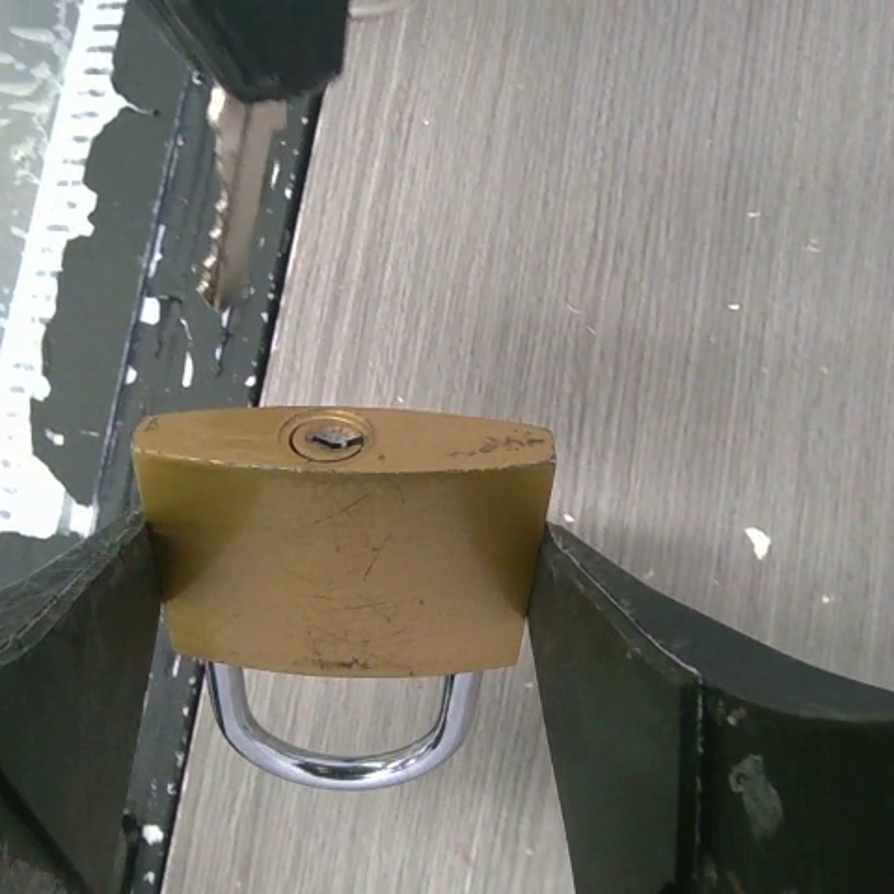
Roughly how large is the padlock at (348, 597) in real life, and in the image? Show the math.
Actual span ≈ 6.4 cm
Edge pixels: (164, 597), (528, 597)
Span in pixels = 528 − 164 = 364 px
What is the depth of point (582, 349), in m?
0.298
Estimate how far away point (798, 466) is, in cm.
27.3
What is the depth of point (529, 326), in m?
0.304
